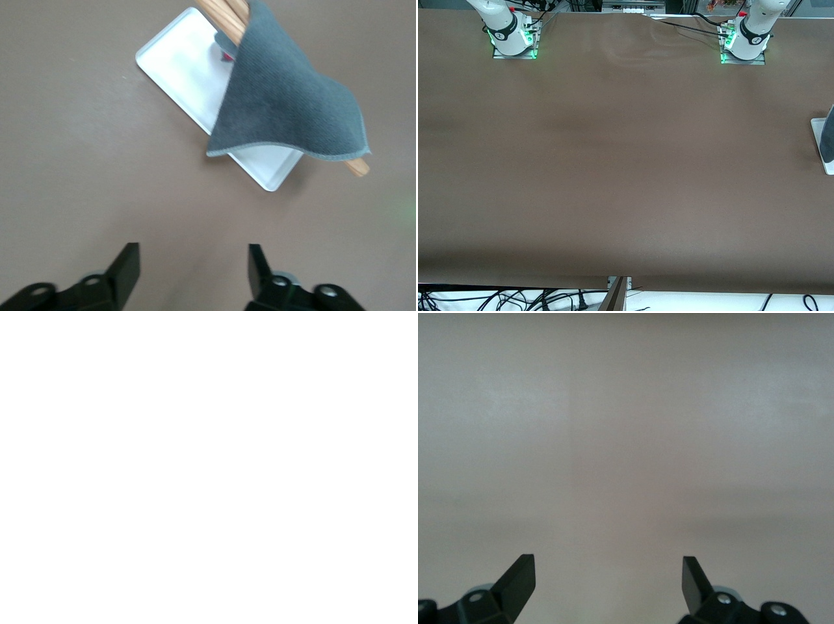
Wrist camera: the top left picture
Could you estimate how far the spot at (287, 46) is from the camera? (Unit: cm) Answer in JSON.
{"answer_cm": 19.6}
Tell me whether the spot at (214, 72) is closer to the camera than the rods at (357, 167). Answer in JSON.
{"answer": false}
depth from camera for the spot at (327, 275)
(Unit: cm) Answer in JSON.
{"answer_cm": 35.4}
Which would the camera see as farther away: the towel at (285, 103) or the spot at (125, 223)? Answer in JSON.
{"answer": "spot at (125, 223)"}
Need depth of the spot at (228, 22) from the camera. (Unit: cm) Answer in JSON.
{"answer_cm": 18.6}
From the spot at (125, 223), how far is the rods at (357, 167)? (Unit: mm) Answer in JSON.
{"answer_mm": 238}
